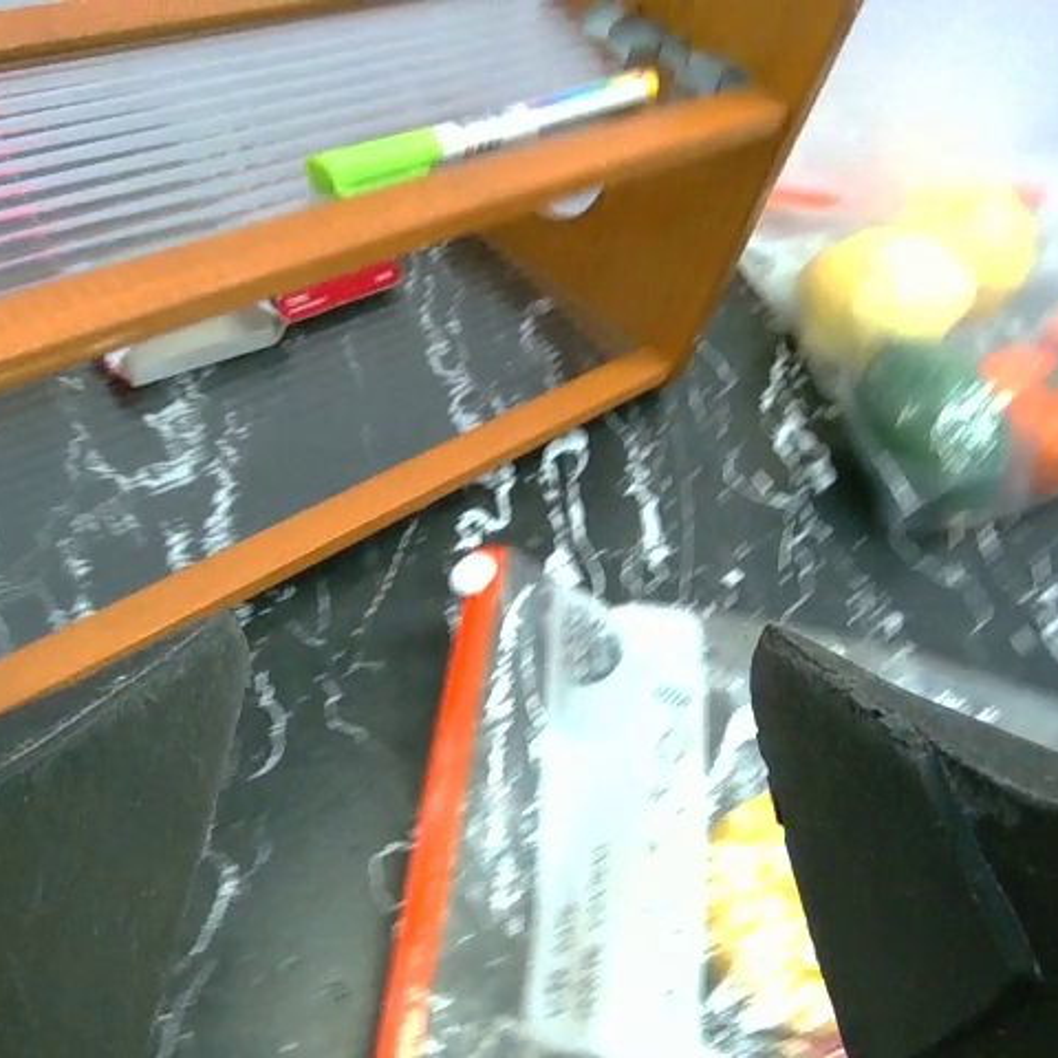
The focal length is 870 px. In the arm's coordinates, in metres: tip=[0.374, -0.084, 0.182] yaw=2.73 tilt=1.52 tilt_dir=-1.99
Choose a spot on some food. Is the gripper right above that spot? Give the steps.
Food: pixel (882, 285)
Spot straight below the gripper: (405, 868)
Error right in the image ≈ 0.219 m
Error up in the image ≈ 0.296 m
Image right, in the arm's axes = (cos(yaw), sin(yaw)) = (cos(2.73), sin(2.73)) = (-0.916, 0.400)
Image up, in the arm's axes = (-sin(yaw), cos(yaw)) = (-0.400, -0.916)
Move = error right × image right + error up × image up = 0.219 × (-0.916, 0.400) + 0.296 × (-0.400, -0.916) = (-0.319, -0.184) m
Goal = tip + move = (0.374, -0.084) + (-0.319, -0.184) = (0.055, -0.268) m
Distance to move = √((-0.319)² + (-0.184)²) = 0.368 m
Lined up (within 0.02 m)? 0.368 ≥ 0.02, so no
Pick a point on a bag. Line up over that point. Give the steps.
Bag: pixel (999, 340)
Spot straight below the gripper: (405, 868)
Error right in the image ≈ 0.291 m
Error up in the image ≈ 0.285 m
Image right, in the arm's axes = (cos(yaw), sin(yaw)) = (cos(2.73), sin(2.73)) = (-0.916, 0.400)
Image up, in the arm's axes = (-sin(yaw), cos(yaw)) = (-0.400, -0.916)
Move = error right × image right + error up × image up = 0.291 × (-0.916, 0.400) + 0.285 × (-0.400, -0.916) = (-0.381, -0.145) m
Goal = tip + move = (0.374, -0.084) + (-0.381, -0.145) = (-0.007, -0.229) m
Distance to move = √((-0.381)² + (-0.145)²) = 0.408 m
Already lined up (within 0.02 m)? 0.408 ≥ 0.02, so no
